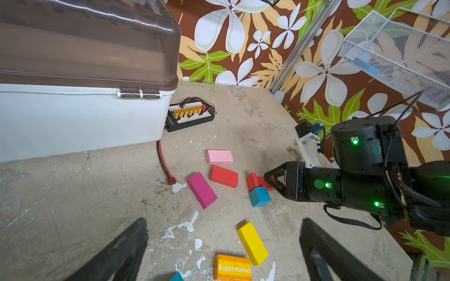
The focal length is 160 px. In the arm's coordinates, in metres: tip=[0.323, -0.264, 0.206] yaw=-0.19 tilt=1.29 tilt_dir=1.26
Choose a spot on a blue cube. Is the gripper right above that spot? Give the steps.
Blue cube: at (260, 198)
Where the gripper would land: (169, 277)
Gap right in the image ≈ 0.148 m
Gap up in the image ≈ 0.119 m
Image right, in the arm's axes = (cos(yaw), sin(yaw)) = (cos(-0.19), sin(-0.19)) = (0.982, -0.189)
Image up, in the arm's axes = (-sin(yaw), cos(yaw)) = (0.189, 0.982)
Move = gap right × image right + gap up × image up = 0.148 × (0.982, -0.189) + 0.119 × (0.189, 0.982) = (0.168, 0.089) m
New position = tip + move = (0.323, -0.264) + (0.168, 0.089) = (0.491, -0.175) m
Length of the move = √(0.168² + 0.089²) = 0.190 m
Lined up (within 0.02 m)? 0.190 ≥ 0.02, so no
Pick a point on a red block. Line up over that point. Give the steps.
Red block: at (224, 177)
Where the gripper would land: (169, 277)
Gap right in the image ≈ 0.074 m
Gap up in the image ≈ 0.156 m
Image right, in the arm's axes = (cos(yaw), sin(yaw)) = (cos(-0.19), sin(-0.19)) = (0.982, -0.189)
Image up, in the arm's axes = (-sin(yaw), cos(yaw)) = (0.189, 0.982)
Move = gap right × image right + gap up × image up = 0.074 × (0.982, -0.189) + 0.156 × (0.189, 0.982) = (0.102, 0.139) m
New position = tip + move = (0.323, -0.264) + (0.102, 0.139) = (0.425, -0.125) m
Length of the move = √(0.102² + 0.139²) = 0.172 m
Lined up before moving (within 0.02 m)? 0.172 ≥ 0.02, so no
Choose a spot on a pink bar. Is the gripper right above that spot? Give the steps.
Pink bar: at (202, 190)
Where the gripper would land: (169, 277)
Gap right in the image ≈ 0.030 m
Gap up in the image ≈ 0.118 m
Image right, in the arm's axes = (cos(yaw), sin(yaw)) = (cos(-0.19), sin(-0.19)) = (0.982, -0.189)
Image up, in the arm's axes = (-sin(yaw), cos(yaw)) = (0.189, 0.982)
Move = gap right × image right + gap up × image up = 0.030 × (0.982, -0.189) + 0.118 × (0.189, 0.982) = (0.052, 0.110) m
New position = tip + move = (0.323, -0.264) + (0.052, 0.110) = (0.375, -0.154) m
Length of the move = √(0.052² + 0.110²) = 0.122 m
Lined up (within 0.02 m)? 0.122 ≥ 0.02, so no
